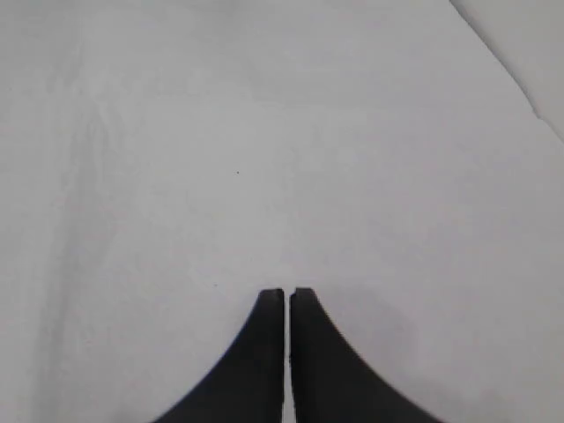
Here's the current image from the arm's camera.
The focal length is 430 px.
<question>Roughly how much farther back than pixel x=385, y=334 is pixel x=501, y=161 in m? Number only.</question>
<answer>0.119</answer>
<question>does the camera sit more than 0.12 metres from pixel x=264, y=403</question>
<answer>no</answer>
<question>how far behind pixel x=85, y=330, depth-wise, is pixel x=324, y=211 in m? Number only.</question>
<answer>0.077</answer>
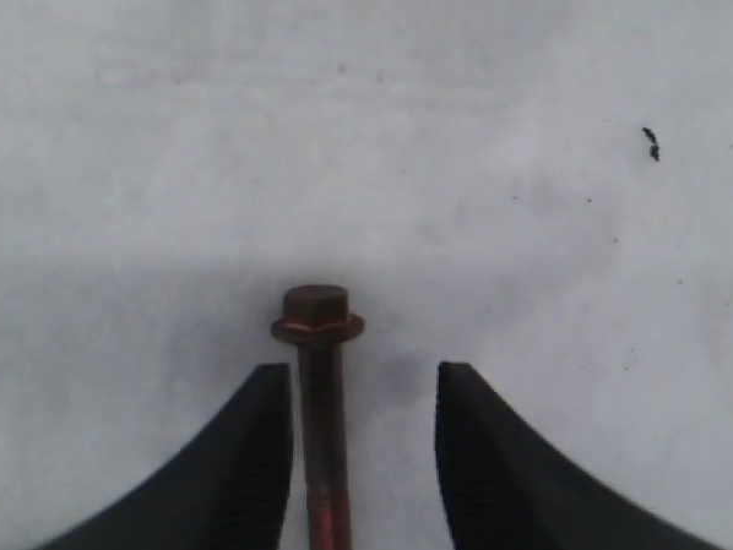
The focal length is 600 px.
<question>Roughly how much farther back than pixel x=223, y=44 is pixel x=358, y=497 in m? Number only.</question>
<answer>0.023</answer>
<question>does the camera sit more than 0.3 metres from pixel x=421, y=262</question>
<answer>no</answer>
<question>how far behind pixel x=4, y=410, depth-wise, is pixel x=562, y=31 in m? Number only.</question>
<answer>0.035</answer>
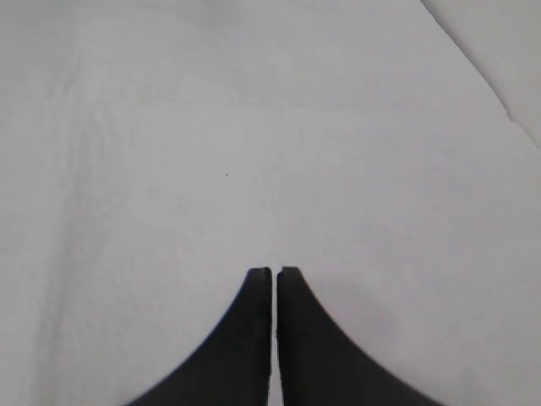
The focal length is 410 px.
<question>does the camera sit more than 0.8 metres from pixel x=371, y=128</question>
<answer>no</answer>
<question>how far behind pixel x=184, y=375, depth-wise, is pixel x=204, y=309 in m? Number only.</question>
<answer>0.150</answer>
